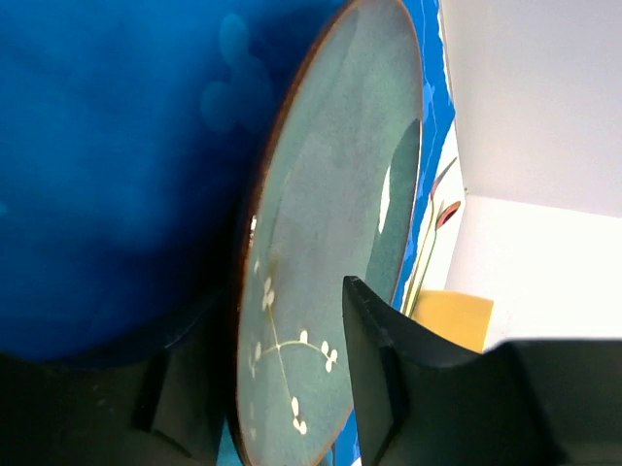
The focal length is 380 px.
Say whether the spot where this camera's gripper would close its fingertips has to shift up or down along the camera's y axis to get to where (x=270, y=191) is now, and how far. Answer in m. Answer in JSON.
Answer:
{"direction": "up", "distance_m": 0.033}

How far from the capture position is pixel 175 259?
110 mm

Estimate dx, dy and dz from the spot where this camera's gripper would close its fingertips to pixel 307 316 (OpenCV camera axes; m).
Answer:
(0.006, 0.020, 0.033)

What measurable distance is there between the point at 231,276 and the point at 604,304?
0.950 metres

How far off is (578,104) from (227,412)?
0.525 metres

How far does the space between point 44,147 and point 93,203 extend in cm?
1.5

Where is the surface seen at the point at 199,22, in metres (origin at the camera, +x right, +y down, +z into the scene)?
(-0.028, -0.057, 0.100)

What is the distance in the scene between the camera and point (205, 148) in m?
0.111

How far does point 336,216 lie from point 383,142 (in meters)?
0.056

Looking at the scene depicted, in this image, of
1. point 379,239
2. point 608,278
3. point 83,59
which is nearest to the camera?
point 83,59

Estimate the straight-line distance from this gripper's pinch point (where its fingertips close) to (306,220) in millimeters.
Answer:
28

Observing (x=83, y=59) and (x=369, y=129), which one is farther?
(x=369, y=129)

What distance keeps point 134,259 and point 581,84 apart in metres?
0.497

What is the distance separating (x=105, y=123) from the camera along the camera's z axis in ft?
0.272

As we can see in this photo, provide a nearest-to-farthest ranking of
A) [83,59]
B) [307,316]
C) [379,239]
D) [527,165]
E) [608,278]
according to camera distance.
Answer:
[83,59], [307,316], [379,239], [527,165], [608,278]

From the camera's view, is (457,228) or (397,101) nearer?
(397,101)

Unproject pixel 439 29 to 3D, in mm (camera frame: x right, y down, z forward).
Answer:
(109, -172, 308)

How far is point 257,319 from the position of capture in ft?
0.439

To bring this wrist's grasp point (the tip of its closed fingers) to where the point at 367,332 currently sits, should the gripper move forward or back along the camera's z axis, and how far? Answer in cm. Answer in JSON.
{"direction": "back", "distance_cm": 5.7}

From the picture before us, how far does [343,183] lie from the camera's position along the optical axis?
0.616 feet

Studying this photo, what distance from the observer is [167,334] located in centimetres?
8.5

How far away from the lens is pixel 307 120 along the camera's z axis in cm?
13.8

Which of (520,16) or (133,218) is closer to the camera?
(133,218)

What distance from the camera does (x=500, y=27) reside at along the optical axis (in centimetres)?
36.6

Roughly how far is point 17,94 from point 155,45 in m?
0.034

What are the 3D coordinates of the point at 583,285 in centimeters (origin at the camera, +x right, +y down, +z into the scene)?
(59.6, 10.1, 80.8)

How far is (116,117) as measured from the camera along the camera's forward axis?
0.278 ft
